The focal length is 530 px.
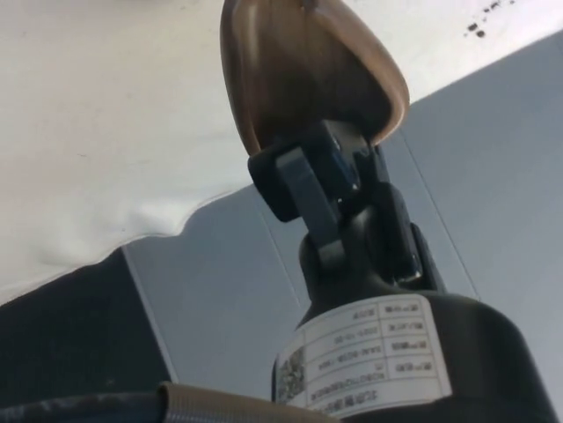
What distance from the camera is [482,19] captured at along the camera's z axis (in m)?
0.481

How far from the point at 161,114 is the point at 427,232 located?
0.967 metres

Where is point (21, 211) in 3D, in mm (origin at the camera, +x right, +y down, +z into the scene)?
(-226, -9, 466)

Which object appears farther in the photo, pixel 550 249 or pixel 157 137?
pixel 550 249

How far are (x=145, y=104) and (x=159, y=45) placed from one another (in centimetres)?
7.3

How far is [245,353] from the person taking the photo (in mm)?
1384

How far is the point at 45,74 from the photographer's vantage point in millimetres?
283

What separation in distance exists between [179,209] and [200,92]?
0.340m

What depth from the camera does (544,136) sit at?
1176mm

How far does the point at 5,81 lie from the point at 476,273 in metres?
1.142

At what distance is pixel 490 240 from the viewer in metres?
1.221

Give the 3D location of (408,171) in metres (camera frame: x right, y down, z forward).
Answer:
(0.294, -0.116, 1.253)

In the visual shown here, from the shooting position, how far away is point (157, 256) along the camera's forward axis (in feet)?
4.637

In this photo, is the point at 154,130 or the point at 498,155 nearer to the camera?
the point at 154,130

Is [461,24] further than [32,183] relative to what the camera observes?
Yes

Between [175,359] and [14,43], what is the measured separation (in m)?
1.270

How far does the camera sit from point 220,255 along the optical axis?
137.4 centimetres

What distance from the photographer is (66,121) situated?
343 mm

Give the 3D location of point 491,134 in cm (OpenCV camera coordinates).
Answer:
(46.4, -19.3, 120.0)

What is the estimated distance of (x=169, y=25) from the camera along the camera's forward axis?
0.286 metres

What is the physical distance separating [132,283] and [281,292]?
40.6cm

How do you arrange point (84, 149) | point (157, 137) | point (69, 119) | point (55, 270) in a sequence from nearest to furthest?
point (69, 119) < point (84, 149) < point (157, 137) < point (55, 270)

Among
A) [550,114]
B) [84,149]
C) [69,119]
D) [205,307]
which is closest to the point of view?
[69,119]
